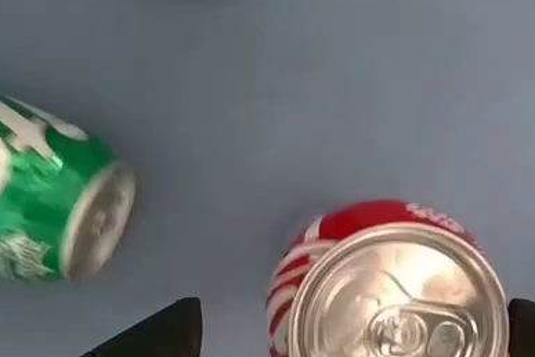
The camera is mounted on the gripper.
[request] Are the gripper fingertips closer than 0.28 m to the toppled green can at pixel x=2, y=190?
[reply] Yes.
[request] Estimate the camera's range to the red Coca-Cola can at pixel x=386, y=309.
[reply] Approximately 0.113 m.
[request] What lateral and vertical jog brings the TCP onto the line toward the red Coca-Cola can at pixel x=386, y=309?
[reply] Right: 0.008 m, then up: 0.001 m.
